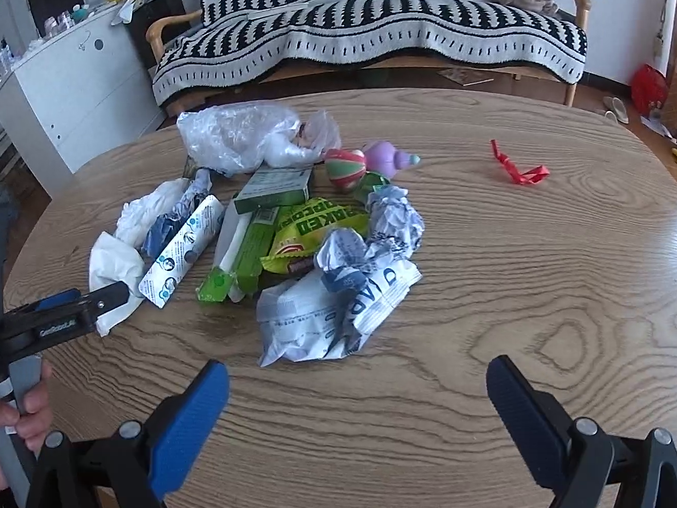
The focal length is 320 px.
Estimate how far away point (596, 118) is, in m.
0.348
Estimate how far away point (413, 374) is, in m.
0.191
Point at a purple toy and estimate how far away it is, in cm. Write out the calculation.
Pixel: (383, 159)
Edges: (362, 148), (404, 168)
Size in pixels = √((404 - 362)² + (168 - 148)²) = 47 px
Physical size ≈ 3.9 cm
Depth = focal length × physical size / size in pixels = 320 × 3.9 / 47 = 26.6 cm
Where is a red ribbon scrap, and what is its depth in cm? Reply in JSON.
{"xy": [534, 175], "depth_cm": 26.8}
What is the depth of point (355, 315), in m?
0.163
